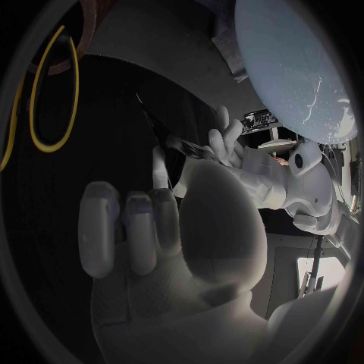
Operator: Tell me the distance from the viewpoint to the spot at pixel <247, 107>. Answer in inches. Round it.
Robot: approximately 12 in
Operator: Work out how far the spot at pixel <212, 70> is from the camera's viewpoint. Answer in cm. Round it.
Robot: approximately 18 cm
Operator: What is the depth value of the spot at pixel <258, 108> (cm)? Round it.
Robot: approximately 29 cm
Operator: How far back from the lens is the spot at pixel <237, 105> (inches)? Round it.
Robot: approximately 12 in
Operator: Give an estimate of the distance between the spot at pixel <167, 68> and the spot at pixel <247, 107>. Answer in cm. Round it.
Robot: approximately 31 cm
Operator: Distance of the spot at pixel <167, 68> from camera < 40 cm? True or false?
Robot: true
